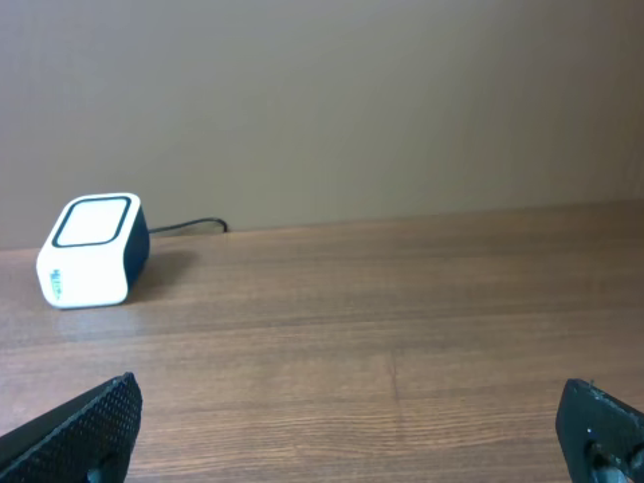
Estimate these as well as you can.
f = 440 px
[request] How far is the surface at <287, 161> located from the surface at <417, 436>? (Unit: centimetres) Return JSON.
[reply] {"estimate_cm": 40.5}
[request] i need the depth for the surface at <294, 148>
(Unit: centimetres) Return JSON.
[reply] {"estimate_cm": 59.3}
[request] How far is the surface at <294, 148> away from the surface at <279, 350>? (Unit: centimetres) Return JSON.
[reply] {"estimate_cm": 30.1}
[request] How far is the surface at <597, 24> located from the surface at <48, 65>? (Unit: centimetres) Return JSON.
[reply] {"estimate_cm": 68.5}
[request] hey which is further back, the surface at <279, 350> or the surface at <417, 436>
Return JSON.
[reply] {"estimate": "surface at <279, 350>"}
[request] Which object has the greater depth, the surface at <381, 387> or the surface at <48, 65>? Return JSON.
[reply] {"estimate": "surface at <48, 65>"}
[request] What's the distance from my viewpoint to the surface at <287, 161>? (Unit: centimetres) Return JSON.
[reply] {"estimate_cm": 60.0}
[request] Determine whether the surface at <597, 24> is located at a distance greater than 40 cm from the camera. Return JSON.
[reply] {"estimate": true}
